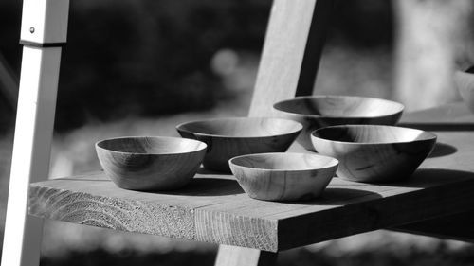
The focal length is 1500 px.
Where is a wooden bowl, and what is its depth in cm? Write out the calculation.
Pixel: (337, 113)
Opposite edges: (274, 108), (402, 110)
Apparent size = √((402 − 274)² + (110 − 108)²) = 128 px
Real size ≈ 17.4 cm
Distance from the camera = focal length × real size / apparent size = 1500 × 17.4 / 128 = 203.9 cm
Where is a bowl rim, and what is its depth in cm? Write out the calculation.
Pixel: (339, 116)
Opposite edges: (273, 104), (404, 108)
Apparent size = √((404 − 273)² + (108 − 104)²) = 131 px
Real size ≈ 17.6 cm
Distance from the camera = focal length × real size / apparent size = 1500 × 17.6 / 131 = 201.5 cm
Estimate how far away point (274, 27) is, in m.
2.244
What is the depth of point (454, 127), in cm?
214.1
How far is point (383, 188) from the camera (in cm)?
175.0
